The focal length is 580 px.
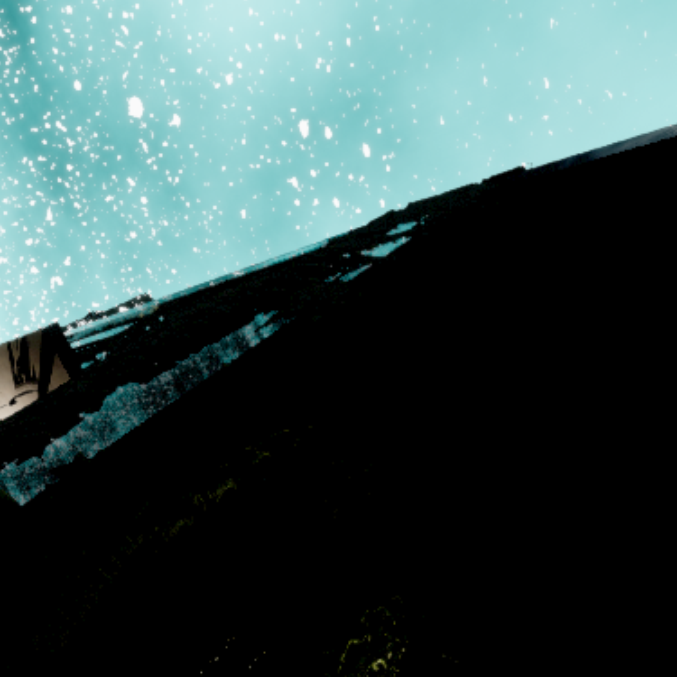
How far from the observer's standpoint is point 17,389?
422 cm

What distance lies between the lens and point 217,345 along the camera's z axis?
2.42 m

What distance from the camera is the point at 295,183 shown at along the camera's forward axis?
9.99 m

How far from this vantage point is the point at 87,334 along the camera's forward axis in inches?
319

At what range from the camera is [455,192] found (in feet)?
13.4

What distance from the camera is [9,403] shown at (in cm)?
398
